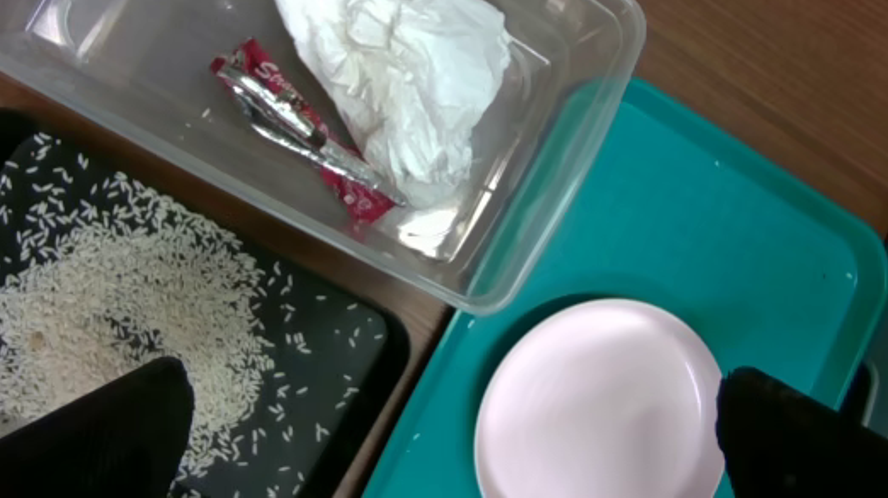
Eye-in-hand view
<question>Forward distance along the approach axis, fingertips to the teal tray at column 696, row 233? (Unit: centimetres) Reply in plain English.</question>
<answer>Still 28.3cm.</answer>
<question>What's the fingertip-to-target distance if the target is the red wrapper? (Unit: centimetres) Reply in plain English.</question>
<answer>My estimate: 25.3cm.</answer>
<question>Looking at the image, is the teal tray situated on the gripper's left or right? Reply in plain English.</question>
<answer>Right!</answer>
